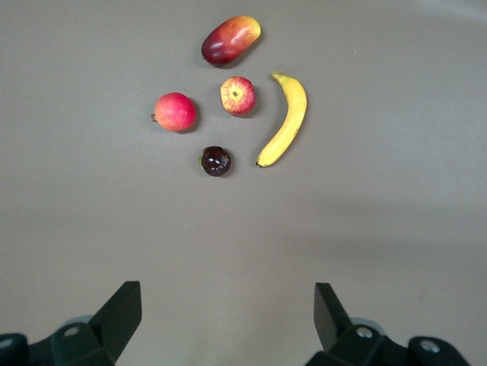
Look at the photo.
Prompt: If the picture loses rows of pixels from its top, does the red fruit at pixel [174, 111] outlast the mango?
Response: Yes.

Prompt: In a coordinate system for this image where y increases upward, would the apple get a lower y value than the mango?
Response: Yes.

